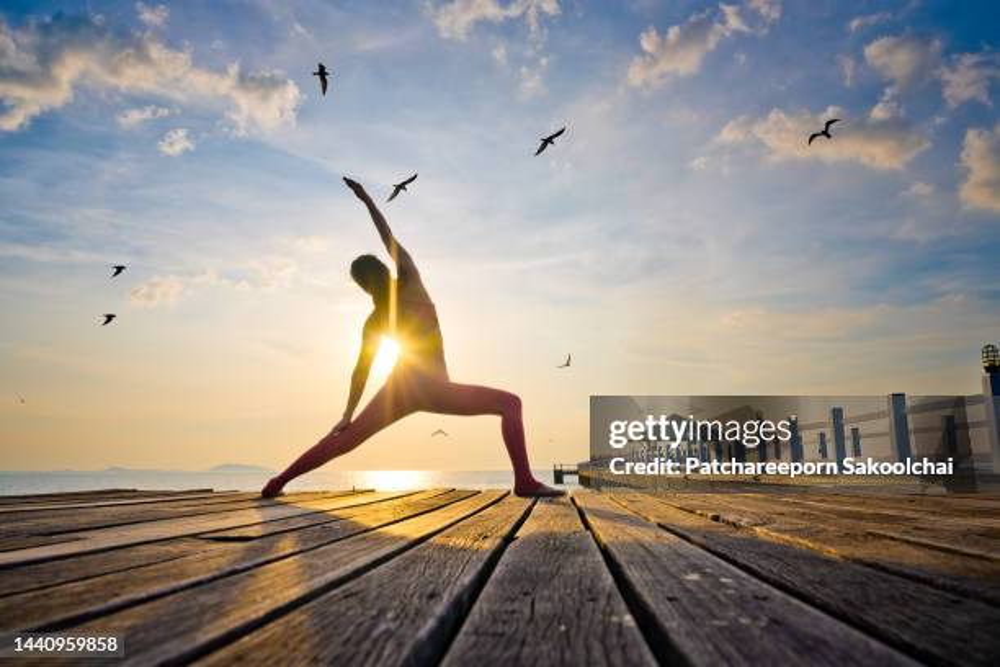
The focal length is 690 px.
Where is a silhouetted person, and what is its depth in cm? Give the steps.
Location: (410, 368)
Opposite edges: (345, 179), (515, 492)
Size in the image = sqrt((515 - 345)^2 + (492 - 179)^2) = 356 px
Physical size: about 191.9 cm
Distance = focal length * physical size / size in the image = 690 * 191.9 / 356 = 371.9 cm
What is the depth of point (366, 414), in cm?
378.6
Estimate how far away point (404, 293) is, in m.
3.720
